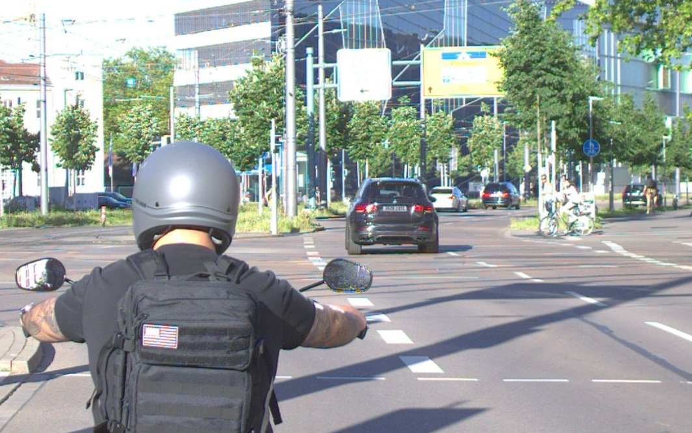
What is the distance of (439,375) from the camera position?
57.7ft

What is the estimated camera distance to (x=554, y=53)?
2930 inches

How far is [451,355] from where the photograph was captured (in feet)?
64.0

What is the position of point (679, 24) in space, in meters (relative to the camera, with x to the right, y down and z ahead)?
(10.29, -5.90, 69.61)

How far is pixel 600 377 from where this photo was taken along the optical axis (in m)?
17.7

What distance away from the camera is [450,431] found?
13.7 m

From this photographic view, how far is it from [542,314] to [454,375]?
7294mm

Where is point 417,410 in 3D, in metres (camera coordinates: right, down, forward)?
(0.47, 1.28, 14.95)

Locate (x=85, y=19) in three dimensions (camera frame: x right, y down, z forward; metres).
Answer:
(-6.16, -4.62, 52.74)

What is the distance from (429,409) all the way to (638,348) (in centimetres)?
550

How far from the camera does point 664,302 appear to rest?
27514mm

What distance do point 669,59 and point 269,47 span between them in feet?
41.7

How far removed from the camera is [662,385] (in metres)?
17.2

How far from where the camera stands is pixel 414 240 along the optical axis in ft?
155

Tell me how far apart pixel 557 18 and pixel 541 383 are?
58803mm

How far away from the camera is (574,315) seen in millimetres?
25123
